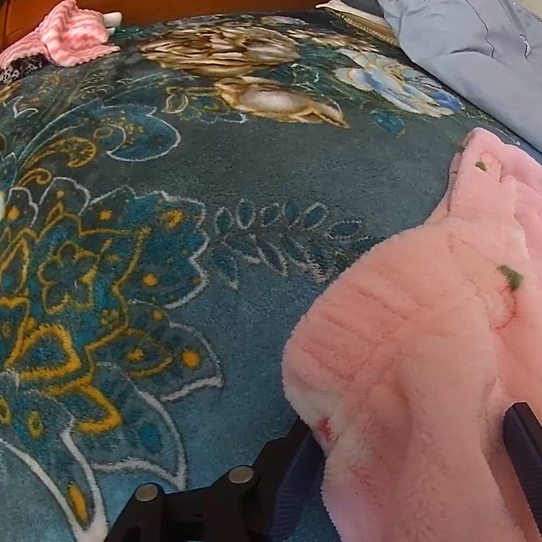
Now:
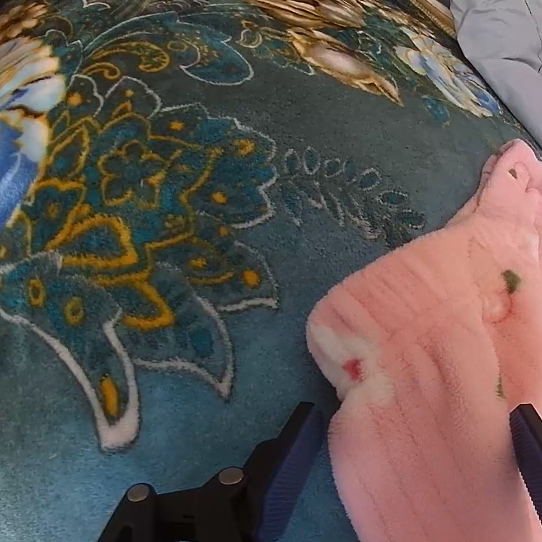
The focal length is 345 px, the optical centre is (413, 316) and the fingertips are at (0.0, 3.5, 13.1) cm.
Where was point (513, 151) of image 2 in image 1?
[475, 142]
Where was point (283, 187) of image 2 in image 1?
[215, 250]
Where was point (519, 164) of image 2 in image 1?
[485, 154]
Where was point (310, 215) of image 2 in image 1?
[248, 273]
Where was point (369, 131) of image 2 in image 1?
[311, 164]
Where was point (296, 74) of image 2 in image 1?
[226, 126]
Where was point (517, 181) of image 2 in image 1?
[487, 173]
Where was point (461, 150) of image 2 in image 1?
[422, 156]
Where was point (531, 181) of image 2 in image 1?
[503, 169]
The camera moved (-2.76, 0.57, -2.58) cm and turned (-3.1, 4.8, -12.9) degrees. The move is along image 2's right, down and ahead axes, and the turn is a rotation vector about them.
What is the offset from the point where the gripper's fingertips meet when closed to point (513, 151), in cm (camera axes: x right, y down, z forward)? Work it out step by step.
In image 1: (475, 142)
Lens distortion: too large to triangulate
Depth ≈ 27.4 cm
Right of the camera ≈ 8.9 cm
Down from the camera ≈ -14.8 cm
Offset = (right, down, depth) − fingertips = (8.9, -14.8, 27.4) − (0.0, 3.5, 13.1) = (8.9, -18.3, 14.3) cm
Between the fingers? no
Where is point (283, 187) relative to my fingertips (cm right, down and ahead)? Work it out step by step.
In image 1: (215, 250)
Lens distortion: too large to triangulate
Depth ≈ 15.4 cm
Right of the camera ≈ -6.5 cm
Down from the camera ≈ -6.4 cm
Offset = (right, down, depth) − fingertips = (-6.5, -6.4, 15.4) − (0.0, 3.5, 13.1) = (-6.5, -9.9, 2.3) cm
Between the fingers? no
